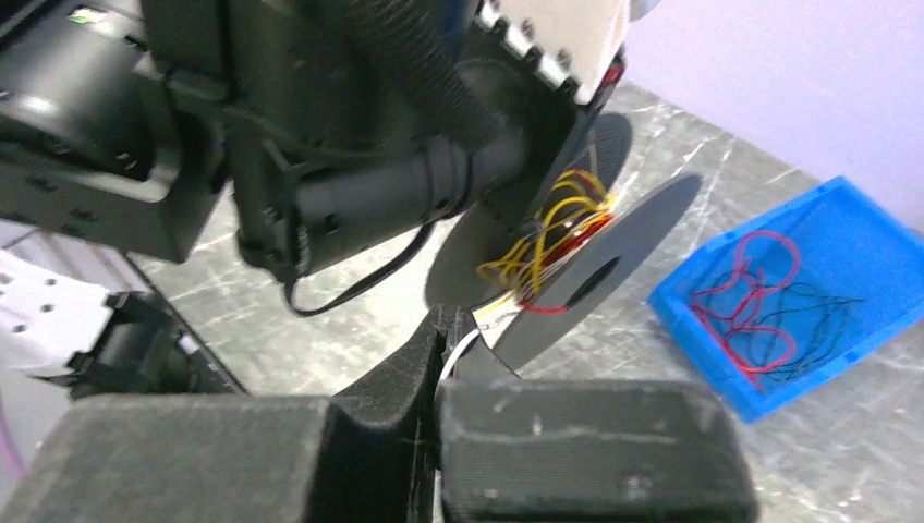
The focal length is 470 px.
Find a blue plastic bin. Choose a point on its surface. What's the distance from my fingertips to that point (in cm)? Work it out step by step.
Where the fingertips would meet: at (452, 318), depth ≈ 14.9 cm
Blue plastic bin: at (861, 251), depth ≈ 50.6 cm
Forward = object depth - fingertip depth = 50.6 - 14.9 = 35.7 cm
Right of the fingertips ≈ 42.9 cm
Down from the fingertips ≈ -2.7 cm
Distance = √(forward² + right² + down²) = √(35.7² + 42.9² + (-2.7)²) = 55.9 cm
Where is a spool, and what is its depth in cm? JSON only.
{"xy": [620, 245], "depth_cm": 29.2}
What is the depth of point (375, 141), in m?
0.122
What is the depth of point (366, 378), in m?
0.088
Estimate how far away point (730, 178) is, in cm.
65.7
